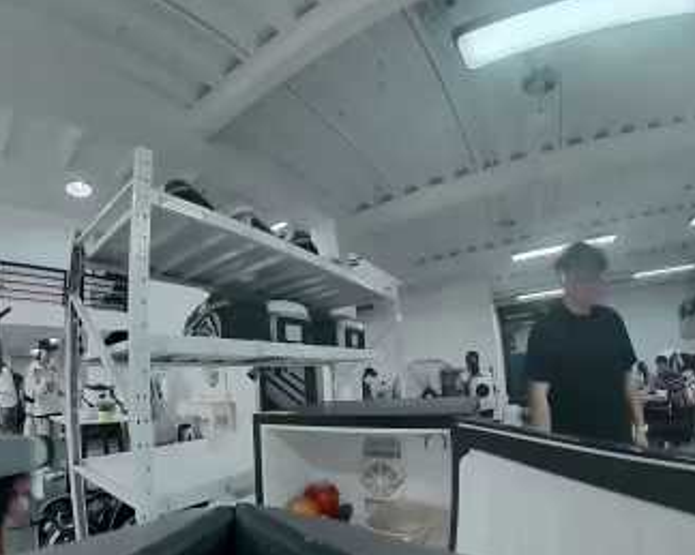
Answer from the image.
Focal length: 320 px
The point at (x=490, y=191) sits 2.943 metres from the camera.
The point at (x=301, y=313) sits 1.611 metres from the camera.
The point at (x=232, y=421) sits 3.565 metres from the camera.
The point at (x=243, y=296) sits 1.281 metres from the camera.
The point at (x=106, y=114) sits 1.386 metres from the camera.
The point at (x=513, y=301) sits 5.443 metres from the camera.
